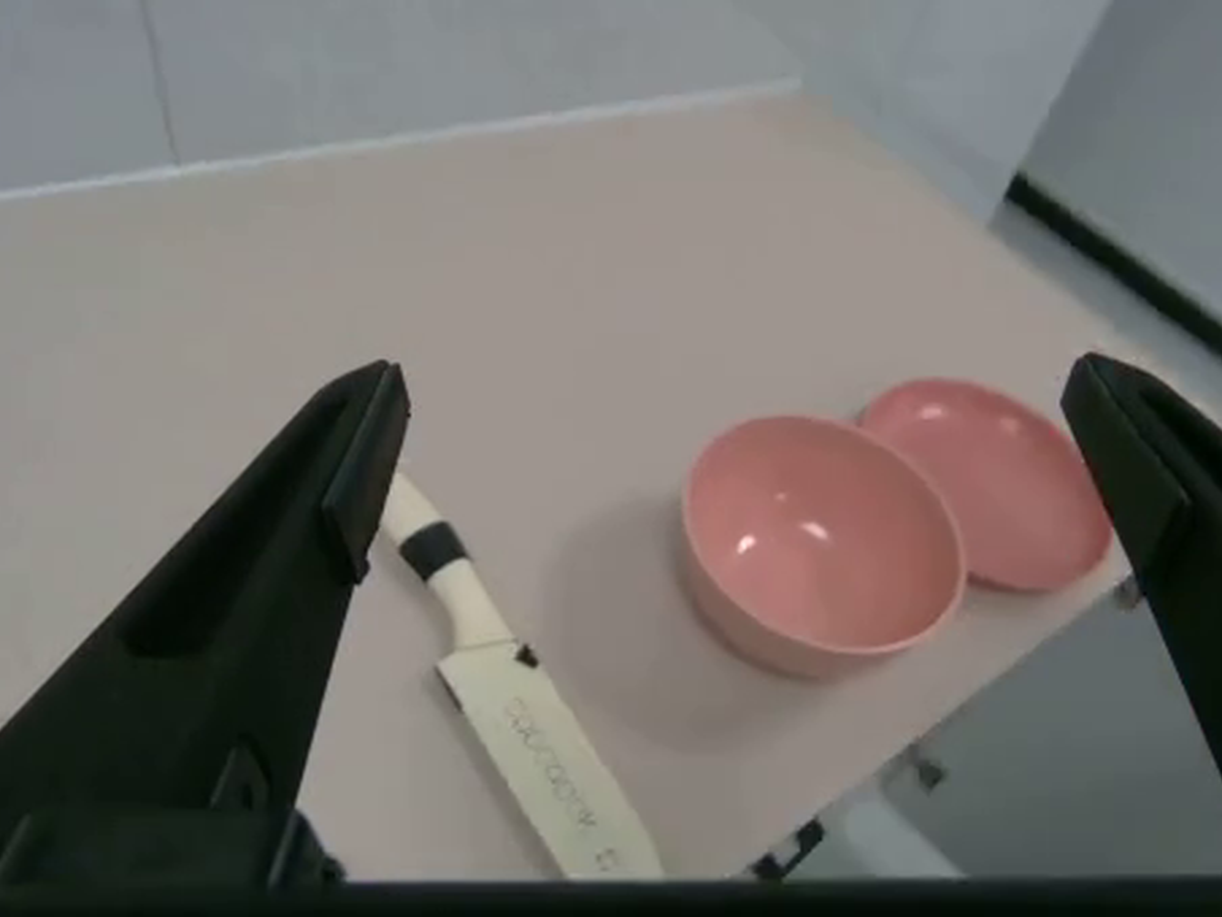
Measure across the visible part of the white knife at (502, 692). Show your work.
Real span ~ 4.1 cm
Edges: (465, 716), (540, 668)
Apparent span = sqrt((540 - 465)**2 + (716 - 668)**2) = 89 px
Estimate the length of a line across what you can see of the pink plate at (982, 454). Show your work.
Real span ~ 16.8 cm
Edges: (926, 380), (1077, 581)
Apparent span = sqrt((1077 - 926)**2 + (581 - 380)**2) = 251 px
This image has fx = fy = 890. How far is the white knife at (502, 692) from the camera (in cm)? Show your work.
Depth = focal length * real span / apparent span = 890 * 4.1 / 89 = 41.0 cm
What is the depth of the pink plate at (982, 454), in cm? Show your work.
Depth = focal length * real span / apparent span = 890 * 16.8 / 251 = 59.6 cm
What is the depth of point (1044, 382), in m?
0.696
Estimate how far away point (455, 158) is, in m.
0.722
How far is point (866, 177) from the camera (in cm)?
85.5
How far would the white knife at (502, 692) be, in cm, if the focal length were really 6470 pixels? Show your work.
Depth = focal length * real span / apparent span = 6470 * 4.1 / 89 = 298.1 cm
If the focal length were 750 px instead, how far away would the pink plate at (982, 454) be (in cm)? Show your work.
Depth = focal length * real span / apparent span = 750 * 16.8 / 251 = 50.2 cm
